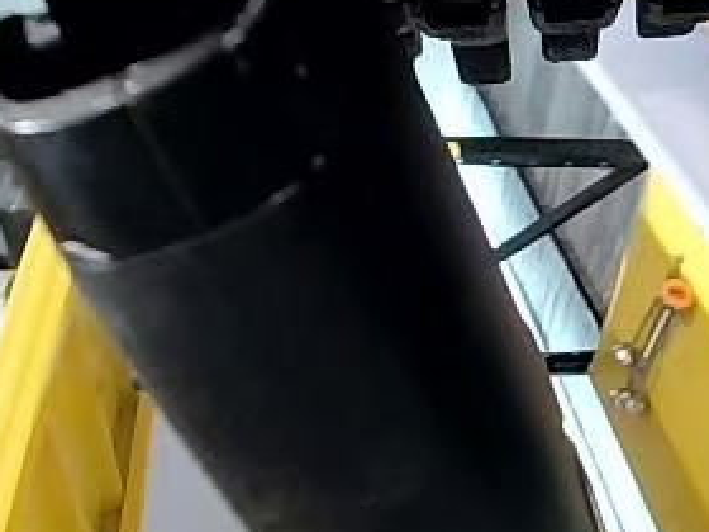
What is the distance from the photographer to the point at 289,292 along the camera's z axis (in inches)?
2.70

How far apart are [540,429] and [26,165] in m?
0.06

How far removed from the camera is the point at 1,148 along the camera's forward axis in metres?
0.07

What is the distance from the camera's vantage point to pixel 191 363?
7.4cm

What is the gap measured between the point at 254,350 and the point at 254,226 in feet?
0.04

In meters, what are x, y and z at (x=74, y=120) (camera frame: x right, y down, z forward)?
(-0.020, -0.011, 0.062)

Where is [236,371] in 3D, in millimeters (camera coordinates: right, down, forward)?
(-10, 9, 73)

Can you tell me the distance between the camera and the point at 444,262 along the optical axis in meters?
0.07

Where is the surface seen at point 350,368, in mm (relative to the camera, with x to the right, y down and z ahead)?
(0, 9, 72)

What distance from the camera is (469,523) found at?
8.2 cm

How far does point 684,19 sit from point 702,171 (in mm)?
398

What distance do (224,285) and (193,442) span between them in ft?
0.07

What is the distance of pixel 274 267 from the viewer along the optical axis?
0.07 meters

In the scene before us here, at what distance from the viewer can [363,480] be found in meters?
0.08

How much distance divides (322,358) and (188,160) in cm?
2.1

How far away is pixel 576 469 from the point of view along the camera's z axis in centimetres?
9.5

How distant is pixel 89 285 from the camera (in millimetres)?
73

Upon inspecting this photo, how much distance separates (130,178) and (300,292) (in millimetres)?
16
